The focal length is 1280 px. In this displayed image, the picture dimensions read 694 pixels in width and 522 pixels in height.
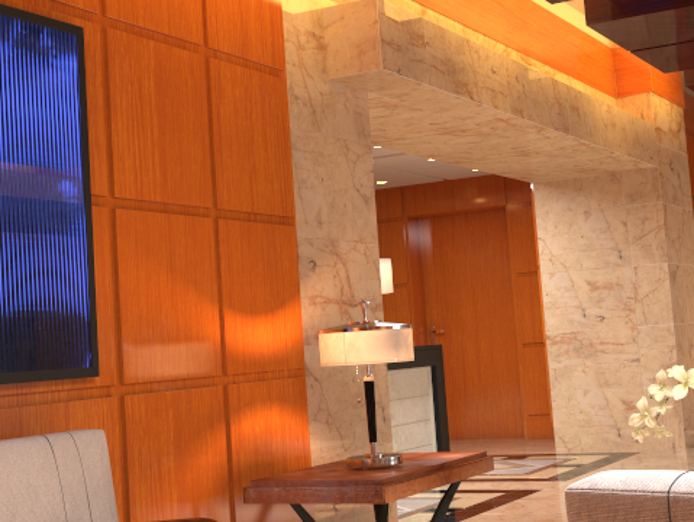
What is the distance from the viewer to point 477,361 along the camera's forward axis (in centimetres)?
1535

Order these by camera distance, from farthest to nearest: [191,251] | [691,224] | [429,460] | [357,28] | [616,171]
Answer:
[691,224], [616,171], [357,28], [429,460], [191,251]

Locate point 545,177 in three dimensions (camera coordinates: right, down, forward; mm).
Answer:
(1988, -838, 12899)

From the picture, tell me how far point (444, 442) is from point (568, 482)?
195 cm

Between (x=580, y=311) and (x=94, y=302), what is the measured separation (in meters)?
8.52

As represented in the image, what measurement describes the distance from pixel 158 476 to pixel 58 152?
4.90ft

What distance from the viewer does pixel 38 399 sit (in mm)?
5001

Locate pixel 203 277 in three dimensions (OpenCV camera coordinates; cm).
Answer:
(-68, 8, 605)

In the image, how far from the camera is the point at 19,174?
4904mm

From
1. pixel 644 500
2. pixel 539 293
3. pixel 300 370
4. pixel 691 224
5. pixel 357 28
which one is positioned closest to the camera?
pixel 644 500

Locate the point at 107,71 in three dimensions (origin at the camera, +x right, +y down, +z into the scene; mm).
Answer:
(-1042, -824, 5542)

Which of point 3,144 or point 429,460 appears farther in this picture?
point 429,460

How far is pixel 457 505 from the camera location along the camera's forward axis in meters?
9.37

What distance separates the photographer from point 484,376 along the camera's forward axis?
15299mm

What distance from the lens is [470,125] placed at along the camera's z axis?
9405 millimetres

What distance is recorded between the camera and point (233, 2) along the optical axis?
21.4ft

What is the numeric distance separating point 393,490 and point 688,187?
9028 mm

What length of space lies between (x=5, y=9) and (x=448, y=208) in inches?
417

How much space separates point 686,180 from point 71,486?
10296mm

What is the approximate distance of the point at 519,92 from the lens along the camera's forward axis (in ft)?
30.5

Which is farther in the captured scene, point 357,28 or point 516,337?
point 516,337

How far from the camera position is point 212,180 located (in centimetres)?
623

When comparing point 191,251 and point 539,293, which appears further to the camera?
point 539,293
